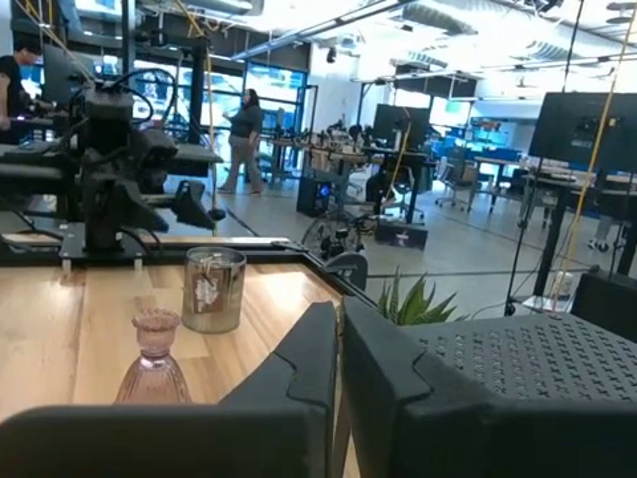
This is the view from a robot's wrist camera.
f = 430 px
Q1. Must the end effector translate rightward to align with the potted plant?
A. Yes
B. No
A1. A. Yes

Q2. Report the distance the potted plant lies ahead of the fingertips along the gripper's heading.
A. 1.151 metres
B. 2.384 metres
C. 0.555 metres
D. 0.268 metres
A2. D. 0.268 metres

